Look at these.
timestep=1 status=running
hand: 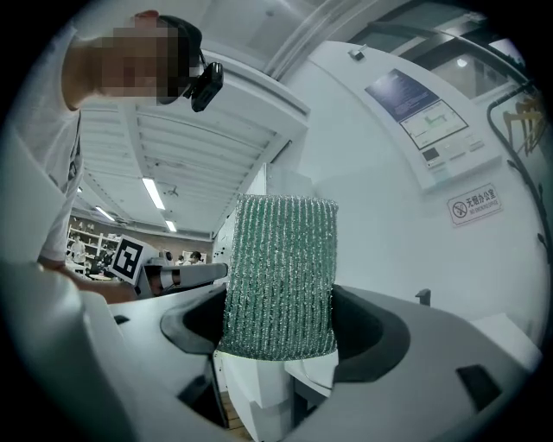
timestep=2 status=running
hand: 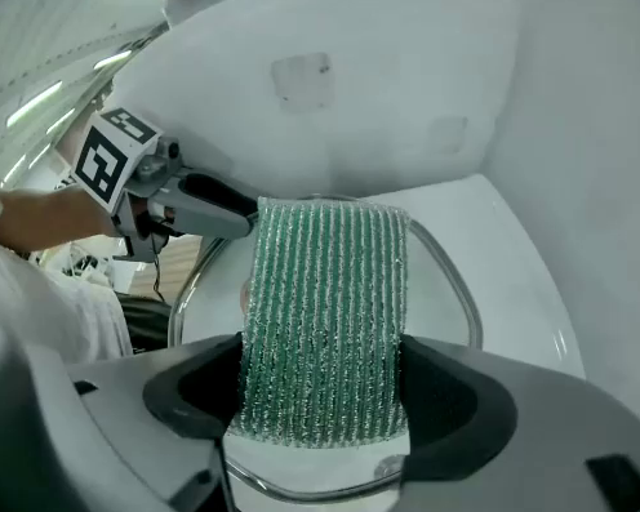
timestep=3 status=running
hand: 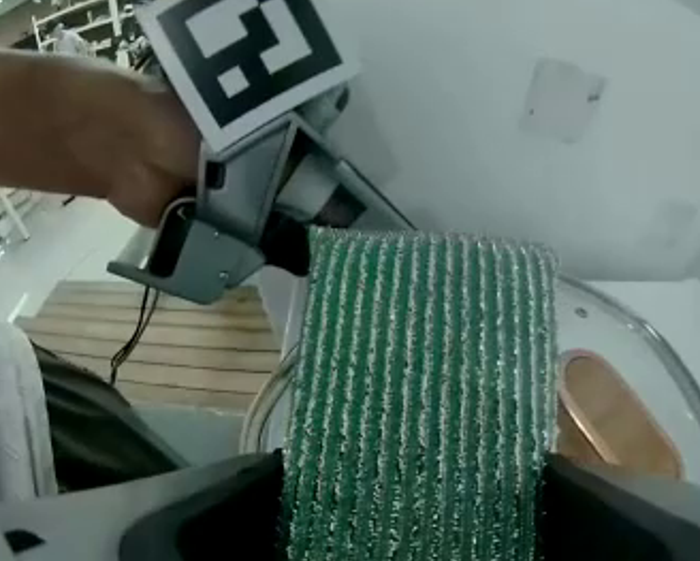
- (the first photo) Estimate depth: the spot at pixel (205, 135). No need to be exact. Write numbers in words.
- one thousand three hundred sixty-nine millimetres
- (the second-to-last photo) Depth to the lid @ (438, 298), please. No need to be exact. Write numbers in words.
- one hundred seventy-two millimetres
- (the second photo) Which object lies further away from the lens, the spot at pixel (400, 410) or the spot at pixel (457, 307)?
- the spot at pixel (457, 307)
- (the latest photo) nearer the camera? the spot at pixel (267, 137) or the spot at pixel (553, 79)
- the spot at pixel (267, 137)
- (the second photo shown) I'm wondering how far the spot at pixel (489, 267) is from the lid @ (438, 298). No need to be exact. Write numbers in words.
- seventy millimetres
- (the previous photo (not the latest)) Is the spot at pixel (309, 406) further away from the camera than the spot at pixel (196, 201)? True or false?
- false
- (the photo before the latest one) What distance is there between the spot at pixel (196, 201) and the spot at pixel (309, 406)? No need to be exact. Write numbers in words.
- one hundred eighty-eight millimetres
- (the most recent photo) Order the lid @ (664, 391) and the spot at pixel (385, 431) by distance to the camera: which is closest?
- the spot at pixel (385, 431)
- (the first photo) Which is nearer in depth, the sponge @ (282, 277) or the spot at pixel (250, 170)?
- the sponge @ (282, 277)
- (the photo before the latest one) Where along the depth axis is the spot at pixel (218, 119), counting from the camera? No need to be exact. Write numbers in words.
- one hundred seventy-five millimetres
